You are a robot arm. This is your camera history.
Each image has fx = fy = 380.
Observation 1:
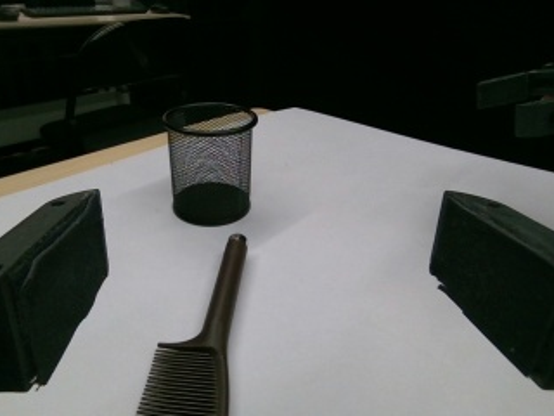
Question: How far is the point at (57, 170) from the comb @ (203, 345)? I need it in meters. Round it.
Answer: 0.39 m.

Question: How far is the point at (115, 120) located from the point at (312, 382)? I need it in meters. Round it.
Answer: 1.17 m.

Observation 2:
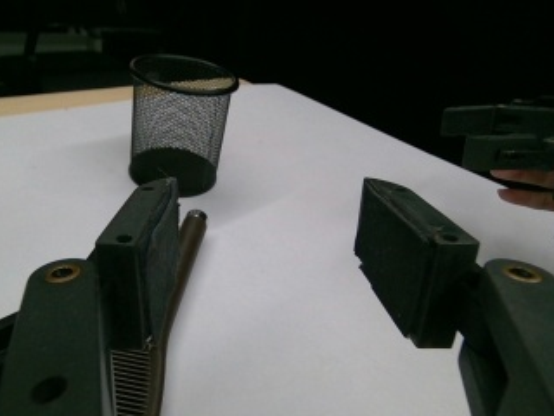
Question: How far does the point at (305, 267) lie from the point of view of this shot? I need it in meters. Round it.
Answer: 0.29 m.

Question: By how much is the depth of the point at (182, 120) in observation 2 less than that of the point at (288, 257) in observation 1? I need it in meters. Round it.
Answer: 0.05 m.

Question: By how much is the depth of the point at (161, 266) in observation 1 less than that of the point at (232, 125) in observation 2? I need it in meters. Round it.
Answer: 0.17 m.

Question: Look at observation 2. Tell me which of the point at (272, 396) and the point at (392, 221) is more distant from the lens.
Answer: The point at (272, 396).

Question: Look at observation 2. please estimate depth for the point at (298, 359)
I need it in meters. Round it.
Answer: 0.23 m.

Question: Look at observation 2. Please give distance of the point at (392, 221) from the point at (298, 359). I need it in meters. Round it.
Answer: 0.16 m.

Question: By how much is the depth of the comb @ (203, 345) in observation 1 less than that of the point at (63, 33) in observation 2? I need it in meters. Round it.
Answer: 1.03 m.

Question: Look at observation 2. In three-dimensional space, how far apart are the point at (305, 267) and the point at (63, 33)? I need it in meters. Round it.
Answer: 1.41 m.

